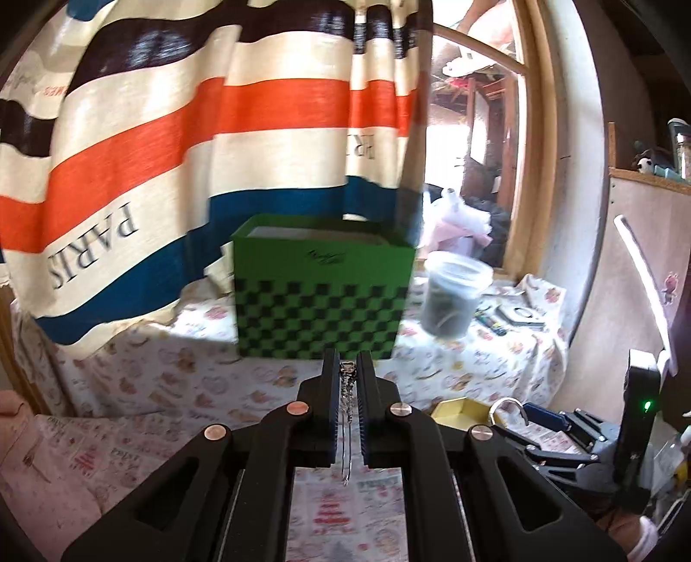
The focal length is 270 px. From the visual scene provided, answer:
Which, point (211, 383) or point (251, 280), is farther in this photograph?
point (211, 383)

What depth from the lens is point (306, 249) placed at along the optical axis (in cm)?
22.8

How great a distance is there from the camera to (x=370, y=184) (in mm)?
343

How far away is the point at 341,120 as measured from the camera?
284 millimetres

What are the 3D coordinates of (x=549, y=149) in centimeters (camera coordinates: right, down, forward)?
(43.7, -29.5, 37.7)

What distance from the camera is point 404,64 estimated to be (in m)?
0.252

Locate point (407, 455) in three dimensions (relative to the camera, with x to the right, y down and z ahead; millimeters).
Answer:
(17, 46, 61)

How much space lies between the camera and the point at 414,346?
32.6 centimetres

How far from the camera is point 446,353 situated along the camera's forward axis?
0.335m

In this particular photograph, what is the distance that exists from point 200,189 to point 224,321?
17.7 centimetres

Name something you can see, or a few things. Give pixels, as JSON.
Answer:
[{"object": "silver chain", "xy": [347, 391]}]

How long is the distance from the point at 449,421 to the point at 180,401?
41.4cm

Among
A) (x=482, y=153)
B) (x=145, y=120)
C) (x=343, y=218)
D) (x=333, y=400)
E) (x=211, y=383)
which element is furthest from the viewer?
(x=482, y=153)

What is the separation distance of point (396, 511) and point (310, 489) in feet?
0.349

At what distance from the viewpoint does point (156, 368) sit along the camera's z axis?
0.278 metres

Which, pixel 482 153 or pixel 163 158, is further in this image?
pixel 482 153

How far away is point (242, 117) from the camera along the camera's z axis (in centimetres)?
25.2

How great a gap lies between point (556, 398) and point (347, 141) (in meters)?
0.608
